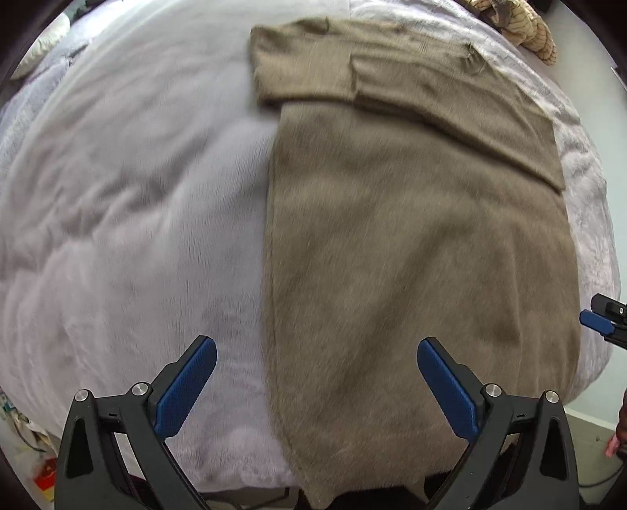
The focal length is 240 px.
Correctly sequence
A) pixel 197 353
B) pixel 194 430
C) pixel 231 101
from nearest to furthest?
pixel 197 353 < pixel 194 430 < pixel 231 101

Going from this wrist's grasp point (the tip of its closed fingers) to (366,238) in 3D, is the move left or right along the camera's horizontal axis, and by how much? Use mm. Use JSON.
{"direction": "right", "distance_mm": 36}

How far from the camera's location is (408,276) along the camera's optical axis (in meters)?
0.164

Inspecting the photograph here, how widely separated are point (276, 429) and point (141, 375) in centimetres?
11.4

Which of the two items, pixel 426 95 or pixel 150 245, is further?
pixel 426 95

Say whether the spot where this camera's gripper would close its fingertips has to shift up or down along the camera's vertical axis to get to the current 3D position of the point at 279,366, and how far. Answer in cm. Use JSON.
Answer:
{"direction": "down", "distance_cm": 3.1}

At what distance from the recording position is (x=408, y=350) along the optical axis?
6.15 inches

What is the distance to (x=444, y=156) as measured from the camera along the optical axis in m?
0.183

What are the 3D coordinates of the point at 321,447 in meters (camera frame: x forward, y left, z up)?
(0.143, -0.004, -0.133)

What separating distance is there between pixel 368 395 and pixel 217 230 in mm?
154

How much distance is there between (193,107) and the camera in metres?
0.165

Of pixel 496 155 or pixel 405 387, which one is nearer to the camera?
pixel 405 387

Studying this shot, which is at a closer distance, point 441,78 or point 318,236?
point 318,236

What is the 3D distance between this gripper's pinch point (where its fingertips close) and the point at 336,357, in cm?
3.2

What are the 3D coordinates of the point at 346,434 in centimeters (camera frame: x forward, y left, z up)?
(14.4, -2.2, -12.1)

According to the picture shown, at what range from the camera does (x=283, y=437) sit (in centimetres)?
14.5

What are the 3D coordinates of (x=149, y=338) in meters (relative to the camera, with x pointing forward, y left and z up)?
(0.145, 0.125, -0.054)

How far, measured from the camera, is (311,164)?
16.8 centimetres

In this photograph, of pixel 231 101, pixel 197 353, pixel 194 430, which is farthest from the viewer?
pixel 231 101

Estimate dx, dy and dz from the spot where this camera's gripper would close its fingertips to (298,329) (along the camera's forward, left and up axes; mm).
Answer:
(21, 11, -5)

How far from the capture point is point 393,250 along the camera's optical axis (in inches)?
6.52

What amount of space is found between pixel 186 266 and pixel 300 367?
0.103 metres

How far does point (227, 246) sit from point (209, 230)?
0.057 feet

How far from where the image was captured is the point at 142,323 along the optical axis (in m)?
0.145

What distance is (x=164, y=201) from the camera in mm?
155

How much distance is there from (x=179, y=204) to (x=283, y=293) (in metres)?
0.102

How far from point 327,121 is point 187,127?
0.120 metres
